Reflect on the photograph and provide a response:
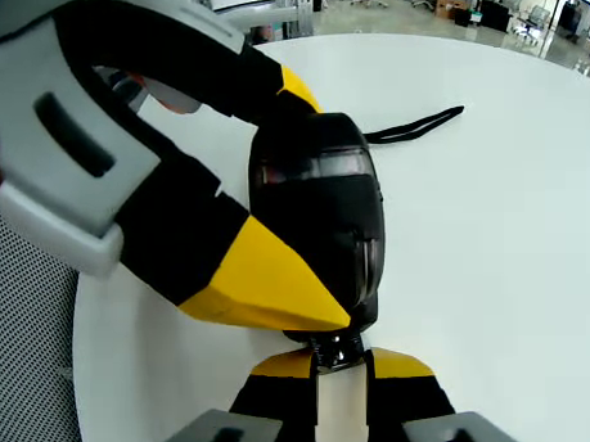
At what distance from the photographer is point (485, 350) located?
10.9cm

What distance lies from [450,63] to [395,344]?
379mm

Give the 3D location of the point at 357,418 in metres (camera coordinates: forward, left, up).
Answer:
(0.103, -0.026, -0.095)

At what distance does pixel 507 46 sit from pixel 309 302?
13.813 feet

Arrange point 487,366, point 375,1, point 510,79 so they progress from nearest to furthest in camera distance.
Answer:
1. point 487,366
2. point 510,79
3. point 375,1

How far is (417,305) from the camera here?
131mm

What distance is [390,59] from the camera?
0.30 m

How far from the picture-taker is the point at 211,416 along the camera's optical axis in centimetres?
5.8

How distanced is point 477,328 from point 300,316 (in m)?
0.12

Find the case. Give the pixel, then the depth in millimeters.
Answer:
(320,226), 82 millimeters

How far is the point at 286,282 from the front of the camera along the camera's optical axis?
64 millimetres

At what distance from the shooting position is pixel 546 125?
0.688 feet

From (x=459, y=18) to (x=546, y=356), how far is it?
14.818 ft

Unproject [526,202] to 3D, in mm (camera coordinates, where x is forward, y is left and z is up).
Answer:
(156, -178, 15)

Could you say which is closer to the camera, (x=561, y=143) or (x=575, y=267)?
(x=575, y=267)

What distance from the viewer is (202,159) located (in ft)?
0.71

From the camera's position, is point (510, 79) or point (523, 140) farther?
point (510, 79)

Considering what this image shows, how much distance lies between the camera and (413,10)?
2.95 metres
